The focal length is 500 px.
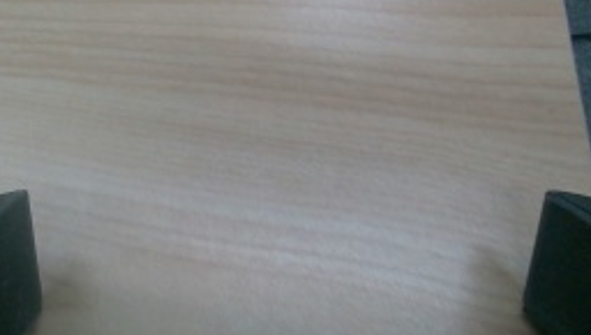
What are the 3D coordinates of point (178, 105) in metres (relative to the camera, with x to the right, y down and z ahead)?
(-0.027, -0.015, 0.115)

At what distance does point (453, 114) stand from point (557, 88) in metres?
0.03

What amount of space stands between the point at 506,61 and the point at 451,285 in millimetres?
61

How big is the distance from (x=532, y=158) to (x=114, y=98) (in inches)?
3.78

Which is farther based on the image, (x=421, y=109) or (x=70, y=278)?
(x=421, y=109)

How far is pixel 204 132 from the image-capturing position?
0.369 ft

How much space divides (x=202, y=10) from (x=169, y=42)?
0.52 inches

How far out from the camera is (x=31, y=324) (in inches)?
3.52

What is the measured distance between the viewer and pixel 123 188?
10.4cm

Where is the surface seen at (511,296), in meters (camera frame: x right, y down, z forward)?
(0.042, 0.025, 0.102)

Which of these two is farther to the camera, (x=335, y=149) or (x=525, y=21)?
(x=525, y=21)

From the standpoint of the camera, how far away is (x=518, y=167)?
11.6 centimetres

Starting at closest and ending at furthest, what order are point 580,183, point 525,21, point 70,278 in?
1. point 70,278
2. point 580,183
3. point 525,21

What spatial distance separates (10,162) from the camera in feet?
0.34

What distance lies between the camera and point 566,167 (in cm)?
11.8

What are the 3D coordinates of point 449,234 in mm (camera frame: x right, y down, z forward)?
(31, 14, 107)

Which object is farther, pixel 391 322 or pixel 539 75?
pixel 539 75

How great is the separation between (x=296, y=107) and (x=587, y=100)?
41.02 inches

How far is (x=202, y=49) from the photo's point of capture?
0.405 ft

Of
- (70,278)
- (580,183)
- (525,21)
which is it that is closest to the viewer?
(70,278)

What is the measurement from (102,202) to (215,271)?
2.8 cm

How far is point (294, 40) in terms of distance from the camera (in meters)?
0.13

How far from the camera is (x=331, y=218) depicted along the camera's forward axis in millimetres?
106
